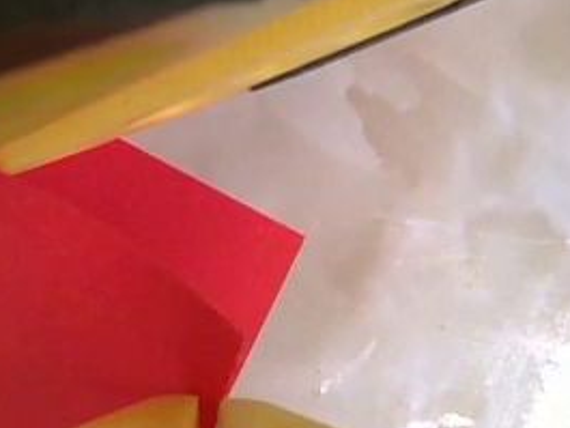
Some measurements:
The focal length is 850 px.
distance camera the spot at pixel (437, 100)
The camera is separated from the spot at pixel (437, 100) by 14.9 cm.
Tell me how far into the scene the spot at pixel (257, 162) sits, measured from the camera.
From the viewpoint of this photo, the spot at pixel (257, 162) is 14.1 cm away.
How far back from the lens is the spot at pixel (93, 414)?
The camera's distance to the spot at pixel (93, 414) comes out to 12.8 cm.
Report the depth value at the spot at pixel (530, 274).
The z-distance from the camera to the spot at pixel (530, 274) is 14.8 cm.
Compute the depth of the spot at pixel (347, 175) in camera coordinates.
The distance from the camera to the spot at pixel (347, 175) is 14.4 cm.
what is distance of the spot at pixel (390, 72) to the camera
The spot at pixel (390, 72) lies at roughly 14.8 cm from the camera.
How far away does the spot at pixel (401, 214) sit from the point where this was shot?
Relative to the camera, the spot at pixel (401, 214) sits at a depth of 14.5 cm.
